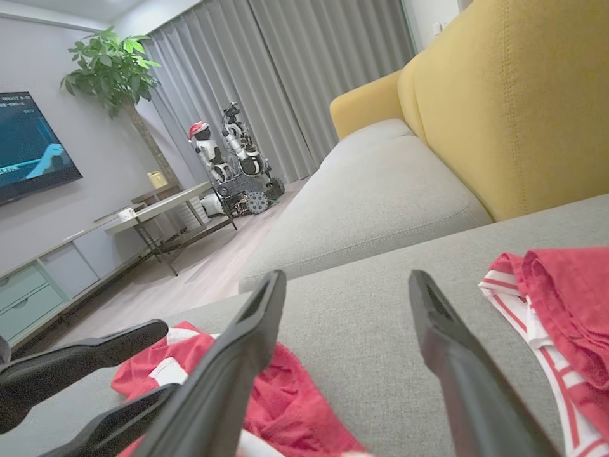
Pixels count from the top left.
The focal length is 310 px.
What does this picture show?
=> A wrist-level view of dark gripper fingers over a grey sofa seat with red and white fabric on it, in a living room with other robots in the background.
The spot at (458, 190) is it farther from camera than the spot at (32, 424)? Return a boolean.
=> True
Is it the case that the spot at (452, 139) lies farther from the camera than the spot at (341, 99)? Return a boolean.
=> False
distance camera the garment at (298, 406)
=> 0.22 m
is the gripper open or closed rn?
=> It's open.
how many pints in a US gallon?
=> There are 8 pints in a US gallon.
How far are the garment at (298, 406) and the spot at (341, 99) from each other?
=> 2.88 m
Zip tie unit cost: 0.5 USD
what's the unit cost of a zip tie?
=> Each zip tie costs 0.5 USD.
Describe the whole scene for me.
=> It's a living room with a grey and yellow sofa, and red and white cloth items lie on the seat near dark gripper fingers. Behind it are grey curtains, a tall leafy plant, a wall-mounted screen and a low cabinet. A couple of robots stand by the curtains, one with a red and white hat.
